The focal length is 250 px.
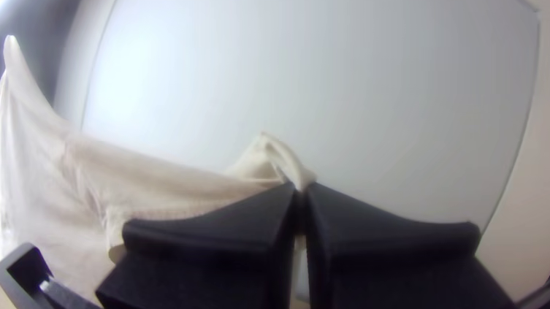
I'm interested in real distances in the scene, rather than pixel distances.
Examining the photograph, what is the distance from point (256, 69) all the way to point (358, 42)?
1.060 ft

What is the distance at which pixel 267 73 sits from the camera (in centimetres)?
73.8

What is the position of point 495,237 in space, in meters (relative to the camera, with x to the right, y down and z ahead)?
(0.707, 0.314, 0.556)

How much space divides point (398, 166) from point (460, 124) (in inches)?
9.22

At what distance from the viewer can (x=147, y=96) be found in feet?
2.950

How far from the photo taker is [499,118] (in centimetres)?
53.7

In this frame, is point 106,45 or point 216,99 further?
point 106,45

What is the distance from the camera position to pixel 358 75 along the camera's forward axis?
0.661 meters

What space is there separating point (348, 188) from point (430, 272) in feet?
2.316

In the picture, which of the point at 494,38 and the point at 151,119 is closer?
the point at 494,38

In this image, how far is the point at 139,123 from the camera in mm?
926

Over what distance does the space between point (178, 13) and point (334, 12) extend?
605 millimetres

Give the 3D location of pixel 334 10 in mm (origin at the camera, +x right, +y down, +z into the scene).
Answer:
(172, -432, 652)

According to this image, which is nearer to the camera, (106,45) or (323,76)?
(323,76)

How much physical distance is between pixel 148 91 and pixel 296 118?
61.6 cm

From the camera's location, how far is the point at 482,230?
604mm

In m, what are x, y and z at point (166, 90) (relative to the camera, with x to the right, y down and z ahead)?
(-0.413, -0.226, 0.864)

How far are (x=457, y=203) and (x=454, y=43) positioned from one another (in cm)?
49.9

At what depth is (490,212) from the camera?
587 millimetres

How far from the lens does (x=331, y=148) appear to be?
711 millimetres

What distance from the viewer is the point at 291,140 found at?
2.431 ft
